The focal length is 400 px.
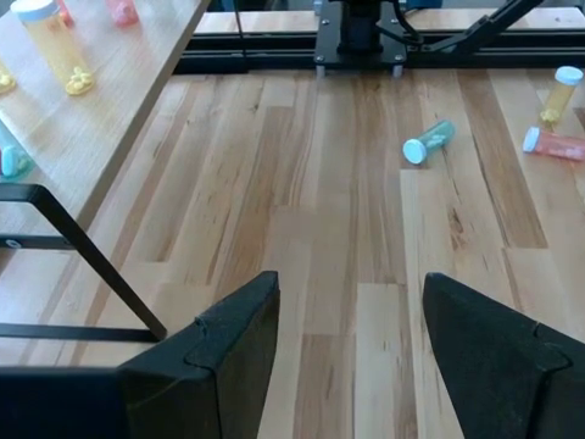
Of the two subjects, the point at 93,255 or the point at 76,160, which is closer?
the point at 93,255

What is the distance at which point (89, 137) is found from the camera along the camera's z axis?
0.269 m

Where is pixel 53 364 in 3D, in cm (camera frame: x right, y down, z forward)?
(-18.9, 11.5, 32.6)

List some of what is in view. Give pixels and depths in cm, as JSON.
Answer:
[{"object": "yellow bottle", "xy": [561, 94], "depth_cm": 41.2}]

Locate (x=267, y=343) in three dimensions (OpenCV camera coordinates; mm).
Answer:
(-5, 27, 88)

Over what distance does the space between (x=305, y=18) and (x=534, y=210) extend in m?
0.466

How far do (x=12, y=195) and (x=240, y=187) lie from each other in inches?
9.67

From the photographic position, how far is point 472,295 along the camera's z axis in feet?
0.283

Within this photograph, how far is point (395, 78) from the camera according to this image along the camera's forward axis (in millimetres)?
522

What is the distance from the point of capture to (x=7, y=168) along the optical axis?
0.241 metres

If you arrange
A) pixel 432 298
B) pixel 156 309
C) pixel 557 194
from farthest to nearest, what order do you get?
pixel 557 194, pixel 156 309, pixel 432 298

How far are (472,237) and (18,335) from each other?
40.2 centimetres

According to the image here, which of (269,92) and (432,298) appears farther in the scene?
(269,92)

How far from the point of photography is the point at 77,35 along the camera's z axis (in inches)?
14.32

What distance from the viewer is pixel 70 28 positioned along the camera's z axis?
0.373 m

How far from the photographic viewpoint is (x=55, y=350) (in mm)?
332

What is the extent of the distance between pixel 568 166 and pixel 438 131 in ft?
0.462

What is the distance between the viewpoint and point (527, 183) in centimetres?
38.6
